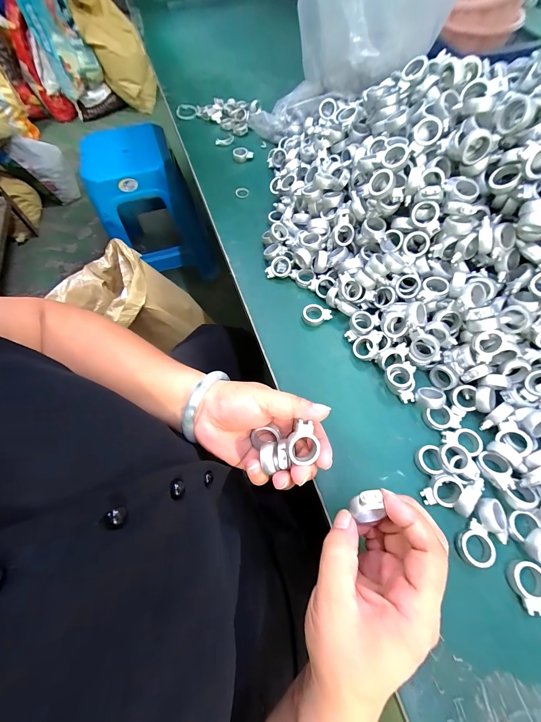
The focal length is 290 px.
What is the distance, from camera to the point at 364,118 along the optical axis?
0.38 metres

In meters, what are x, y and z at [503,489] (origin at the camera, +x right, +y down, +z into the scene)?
(0.200, 0.111, 0.246)

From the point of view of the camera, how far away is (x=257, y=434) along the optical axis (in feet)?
0.85

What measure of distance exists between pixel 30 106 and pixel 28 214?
1021mm

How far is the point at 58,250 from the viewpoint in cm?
145.6

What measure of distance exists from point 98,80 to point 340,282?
2.47 m

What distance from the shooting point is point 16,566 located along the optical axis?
0.12 meters

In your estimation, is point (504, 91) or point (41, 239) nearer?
point (504, 91)

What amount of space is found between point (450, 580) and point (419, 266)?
0.29 m

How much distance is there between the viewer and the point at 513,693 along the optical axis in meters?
0.20

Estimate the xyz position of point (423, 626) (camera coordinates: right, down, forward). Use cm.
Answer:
(8.2, 14.2, 15.4)

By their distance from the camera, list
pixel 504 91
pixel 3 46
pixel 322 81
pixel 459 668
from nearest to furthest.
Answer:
pixel 459 668 < pixel 504 91 < pixel 322 81 < pixel 3 46

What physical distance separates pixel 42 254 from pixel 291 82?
4.839 feet

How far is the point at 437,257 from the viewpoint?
0.31m

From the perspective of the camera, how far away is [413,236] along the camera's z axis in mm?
311

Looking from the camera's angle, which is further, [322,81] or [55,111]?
[55,111]

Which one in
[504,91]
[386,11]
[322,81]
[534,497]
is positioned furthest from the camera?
[322,81]

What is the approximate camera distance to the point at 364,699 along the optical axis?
6.21 inches

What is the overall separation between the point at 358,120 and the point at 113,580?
20.39 inches

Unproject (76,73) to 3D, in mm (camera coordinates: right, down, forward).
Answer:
(-1128, -1672, 1671)

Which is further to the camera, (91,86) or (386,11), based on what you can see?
(91,86)

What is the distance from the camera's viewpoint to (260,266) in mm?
385

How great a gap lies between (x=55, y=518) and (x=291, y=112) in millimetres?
635
